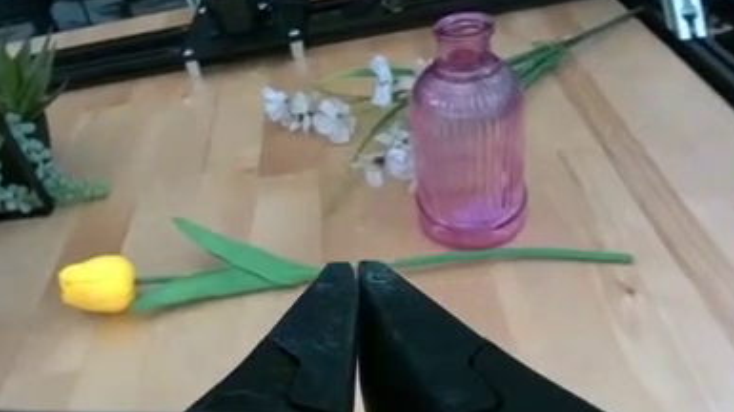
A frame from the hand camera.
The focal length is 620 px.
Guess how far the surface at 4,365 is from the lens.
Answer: 345 mm
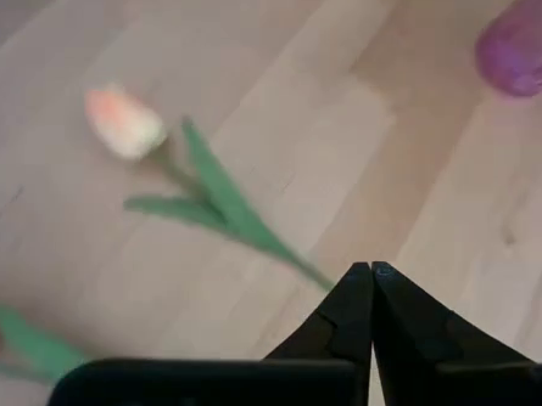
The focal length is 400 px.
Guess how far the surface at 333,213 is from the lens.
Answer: 254 mm
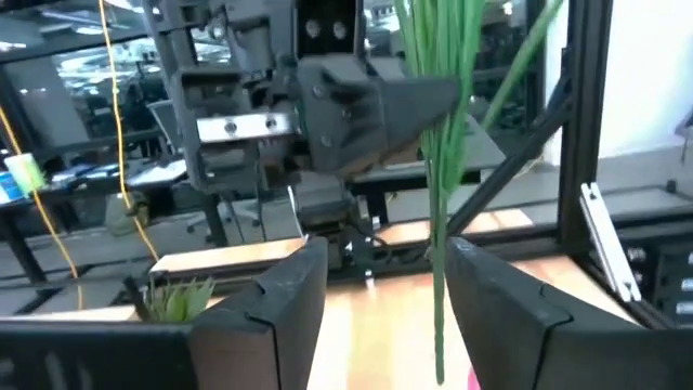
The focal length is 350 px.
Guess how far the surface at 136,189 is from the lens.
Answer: 1697 mm
